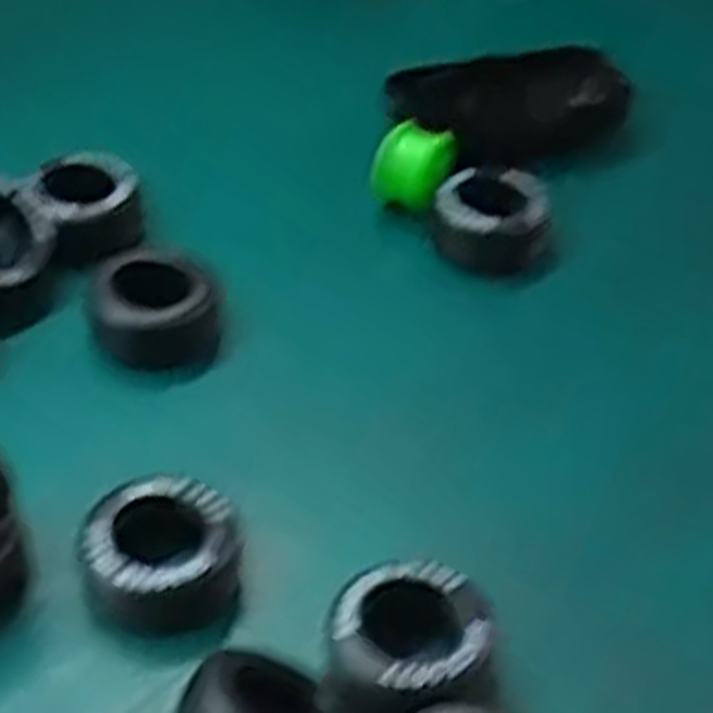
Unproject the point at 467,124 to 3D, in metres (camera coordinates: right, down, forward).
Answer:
(0.050, -0.104, 0.580)

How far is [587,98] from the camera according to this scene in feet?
1.918

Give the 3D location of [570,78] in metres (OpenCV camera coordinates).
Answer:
(0.097, -0.125, 0.585)

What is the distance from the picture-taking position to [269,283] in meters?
0.916

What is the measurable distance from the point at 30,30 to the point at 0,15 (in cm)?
2.0

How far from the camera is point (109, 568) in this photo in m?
0.379

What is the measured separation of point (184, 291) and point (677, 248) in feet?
0.691

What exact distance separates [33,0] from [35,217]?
1.365 feet

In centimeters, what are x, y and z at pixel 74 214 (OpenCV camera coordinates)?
(-11.1, -5.5, 50.4)

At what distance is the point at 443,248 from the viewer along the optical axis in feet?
1.703

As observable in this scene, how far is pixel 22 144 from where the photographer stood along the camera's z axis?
0.915 m

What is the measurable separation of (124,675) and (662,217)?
1.016 ft

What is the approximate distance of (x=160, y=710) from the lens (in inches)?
14.42

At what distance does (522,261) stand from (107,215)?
168 mm

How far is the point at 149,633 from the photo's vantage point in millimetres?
388

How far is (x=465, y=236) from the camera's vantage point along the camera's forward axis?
20.12 inches

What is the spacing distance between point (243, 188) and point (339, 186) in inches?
2.67

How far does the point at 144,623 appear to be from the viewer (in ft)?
1.277
